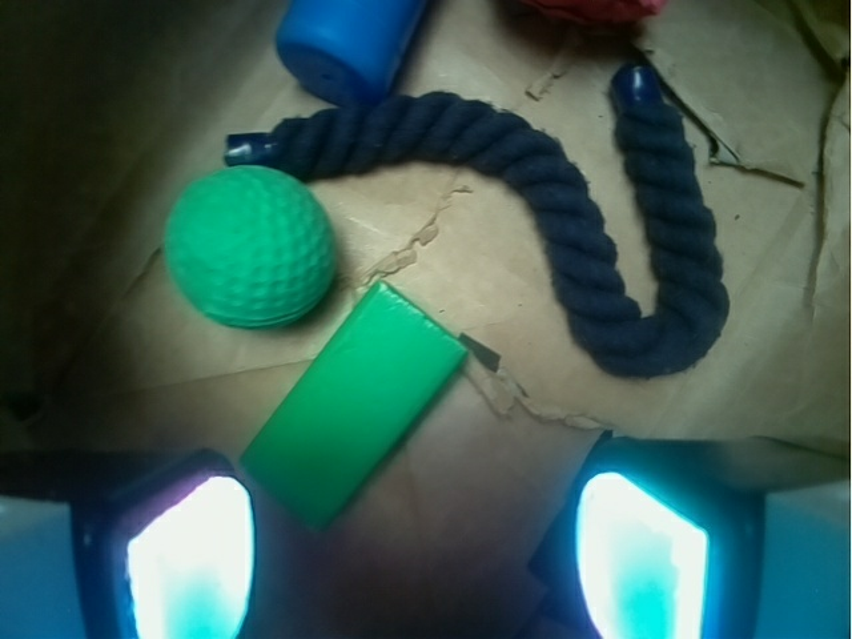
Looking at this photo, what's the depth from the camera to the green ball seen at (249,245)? roughly 9.5 centimeters
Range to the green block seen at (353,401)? roughly 11.1 centimeters
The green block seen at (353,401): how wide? roughly 3.1 centimeters
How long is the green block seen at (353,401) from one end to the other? roughly 6.2 centimeters
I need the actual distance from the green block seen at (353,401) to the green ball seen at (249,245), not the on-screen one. roughly 4.5 centimeters
